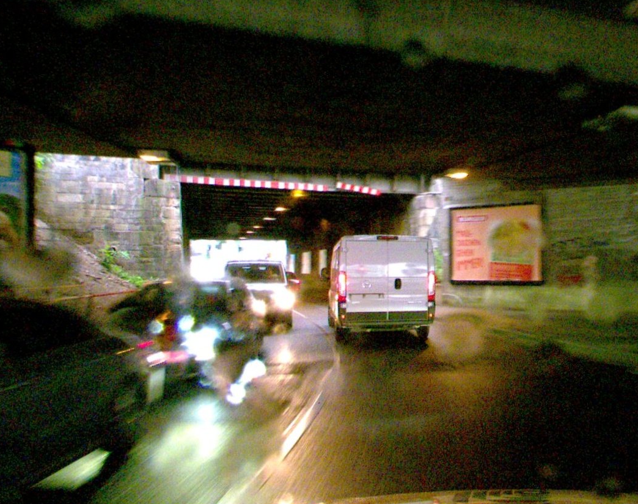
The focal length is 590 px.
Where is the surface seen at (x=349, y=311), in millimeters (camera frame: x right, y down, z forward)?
(686, 1165, 11926)

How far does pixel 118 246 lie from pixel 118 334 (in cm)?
1713

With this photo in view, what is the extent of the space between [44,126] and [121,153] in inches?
116

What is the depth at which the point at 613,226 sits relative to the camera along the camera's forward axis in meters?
16.8

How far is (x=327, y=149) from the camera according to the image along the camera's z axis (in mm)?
15148

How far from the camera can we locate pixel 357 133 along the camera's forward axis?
43.1 ft

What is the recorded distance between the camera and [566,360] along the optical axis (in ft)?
29.4

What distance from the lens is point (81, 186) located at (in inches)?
879

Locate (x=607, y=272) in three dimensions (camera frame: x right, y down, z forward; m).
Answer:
(8.95, 0.63, 16.90)

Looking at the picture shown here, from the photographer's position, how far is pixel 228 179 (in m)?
23.9

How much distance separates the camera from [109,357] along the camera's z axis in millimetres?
5519

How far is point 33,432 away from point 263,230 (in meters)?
43.9

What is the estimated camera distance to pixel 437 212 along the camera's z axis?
24.4 meters

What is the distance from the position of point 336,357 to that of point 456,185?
12.1 m

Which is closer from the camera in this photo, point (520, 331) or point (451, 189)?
point (520, 331)

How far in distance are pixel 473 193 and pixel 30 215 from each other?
1262 cm

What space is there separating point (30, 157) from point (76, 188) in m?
6.32

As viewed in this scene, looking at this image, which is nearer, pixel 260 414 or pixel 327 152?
pixel 260 414

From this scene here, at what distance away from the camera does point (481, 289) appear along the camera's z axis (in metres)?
20.3

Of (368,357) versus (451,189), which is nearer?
(368,357)

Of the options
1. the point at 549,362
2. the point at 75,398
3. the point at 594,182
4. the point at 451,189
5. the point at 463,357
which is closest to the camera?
the point at 75,398

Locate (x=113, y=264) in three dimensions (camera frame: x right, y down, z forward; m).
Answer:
(-6.21, 0.43, 22.06)

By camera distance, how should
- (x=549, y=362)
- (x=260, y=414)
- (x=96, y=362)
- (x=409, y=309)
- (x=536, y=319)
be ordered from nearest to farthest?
(x=96, y=362) < (x=260, y=414) < (x=549, y=362) < (x=409, y=309) < (x=536, y=319)
